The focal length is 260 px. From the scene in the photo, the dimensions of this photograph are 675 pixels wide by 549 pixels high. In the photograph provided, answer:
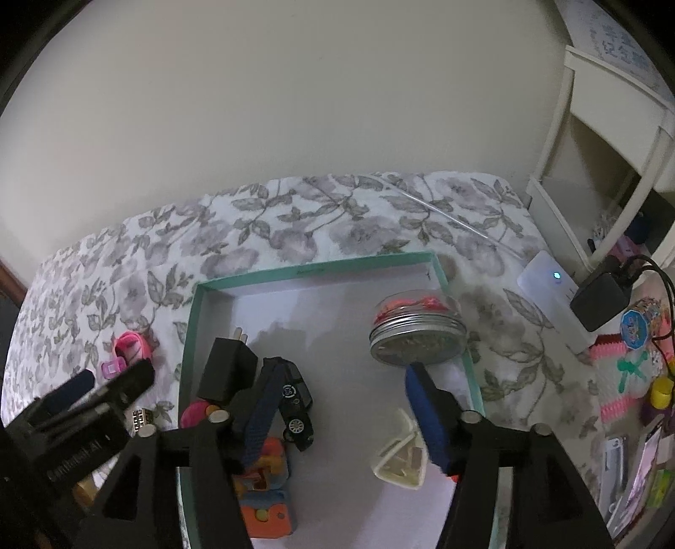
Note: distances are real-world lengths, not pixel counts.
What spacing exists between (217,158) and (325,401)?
0.367 m

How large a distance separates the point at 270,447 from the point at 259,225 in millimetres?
249

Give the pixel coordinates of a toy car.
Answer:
[295,401]

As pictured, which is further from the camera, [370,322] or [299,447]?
[370,322]

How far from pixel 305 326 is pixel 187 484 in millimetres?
175

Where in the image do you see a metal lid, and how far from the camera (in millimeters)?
(418, 338), 159 millimeters

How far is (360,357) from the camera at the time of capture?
0.209 m

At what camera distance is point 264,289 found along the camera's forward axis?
24.4 cm

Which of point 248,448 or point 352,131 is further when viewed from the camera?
point 352,131

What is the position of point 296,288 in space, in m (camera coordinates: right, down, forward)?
(-0.044, -0.009, 0.246)

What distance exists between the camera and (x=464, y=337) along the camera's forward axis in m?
0.155

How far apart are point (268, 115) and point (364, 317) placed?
29.6 cm

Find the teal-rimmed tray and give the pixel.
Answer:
(191, 338)

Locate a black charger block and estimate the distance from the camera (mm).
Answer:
(228, 372), 169 mm

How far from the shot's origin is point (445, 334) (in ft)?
0.499

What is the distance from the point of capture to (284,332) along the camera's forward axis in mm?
225

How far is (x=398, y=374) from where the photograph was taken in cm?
19.9

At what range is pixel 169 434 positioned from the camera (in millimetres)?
63

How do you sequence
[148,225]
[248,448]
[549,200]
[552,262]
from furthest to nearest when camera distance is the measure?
[148,225]
[549,200]
[552,262]
[248,448]

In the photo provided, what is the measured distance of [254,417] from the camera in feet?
0.254

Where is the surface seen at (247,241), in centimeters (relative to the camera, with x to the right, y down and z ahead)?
(-11.3, -6.6, 28.9)
